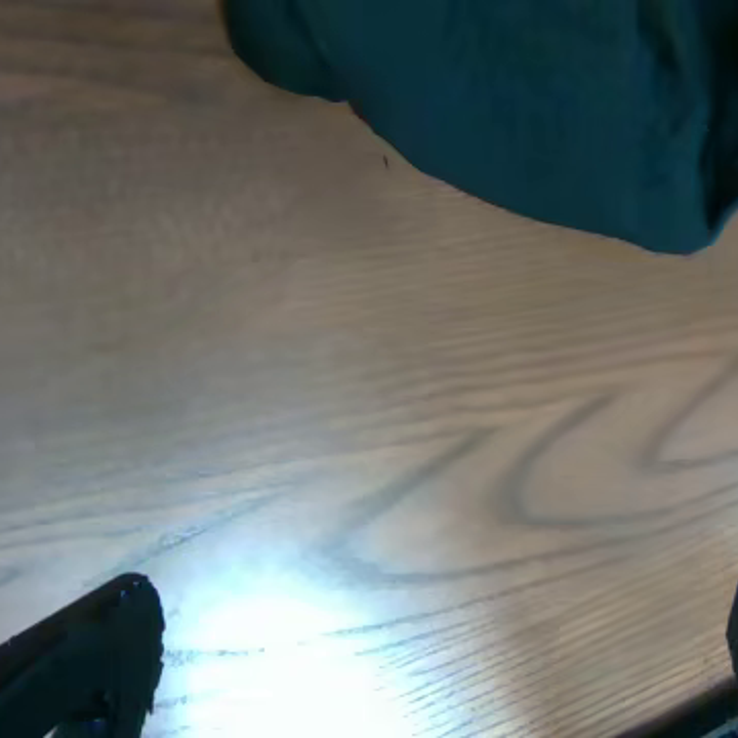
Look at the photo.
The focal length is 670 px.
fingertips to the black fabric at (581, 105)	Right: 76 mm / up: 44 mm / forward: 297 mm.
